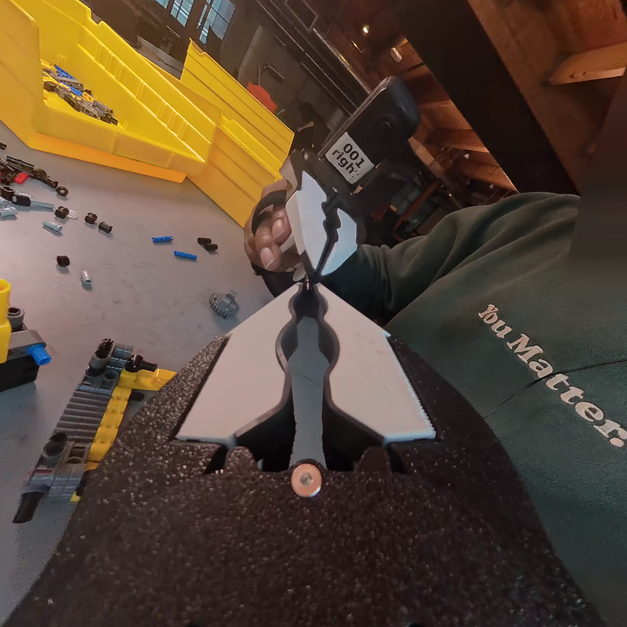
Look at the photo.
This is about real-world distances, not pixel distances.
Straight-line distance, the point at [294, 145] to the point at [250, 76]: 4.6 ft.
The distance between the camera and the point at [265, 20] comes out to 13.4 ft.
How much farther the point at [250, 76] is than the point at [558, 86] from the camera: 4.0 ft.
